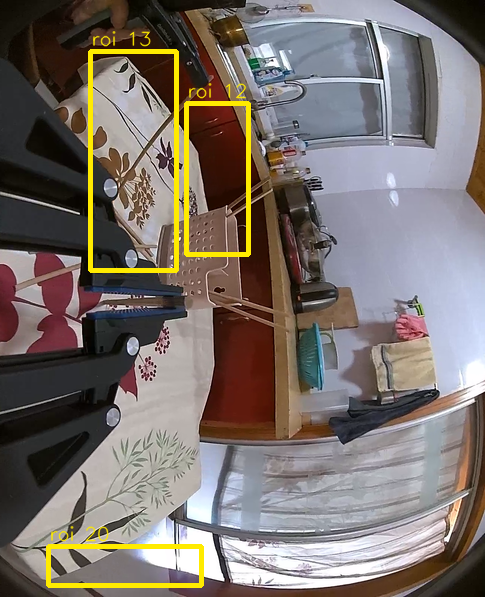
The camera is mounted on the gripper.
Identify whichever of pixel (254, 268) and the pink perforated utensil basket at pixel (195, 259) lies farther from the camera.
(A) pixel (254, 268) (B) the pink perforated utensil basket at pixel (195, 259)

A

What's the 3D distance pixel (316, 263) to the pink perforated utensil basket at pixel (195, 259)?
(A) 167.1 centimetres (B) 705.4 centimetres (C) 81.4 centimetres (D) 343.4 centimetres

C

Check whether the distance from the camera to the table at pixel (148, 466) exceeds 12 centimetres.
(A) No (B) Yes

B

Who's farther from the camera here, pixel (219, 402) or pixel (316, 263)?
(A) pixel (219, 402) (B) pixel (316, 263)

B

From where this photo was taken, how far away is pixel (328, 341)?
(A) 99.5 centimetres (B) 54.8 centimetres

A

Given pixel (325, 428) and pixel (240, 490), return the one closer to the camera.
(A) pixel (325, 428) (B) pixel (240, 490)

A

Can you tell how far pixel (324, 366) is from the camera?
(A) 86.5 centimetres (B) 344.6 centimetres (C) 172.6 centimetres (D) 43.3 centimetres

A

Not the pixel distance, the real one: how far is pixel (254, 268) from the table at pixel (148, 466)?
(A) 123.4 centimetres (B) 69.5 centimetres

B

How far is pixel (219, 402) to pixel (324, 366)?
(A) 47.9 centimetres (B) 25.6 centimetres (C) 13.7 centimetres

A

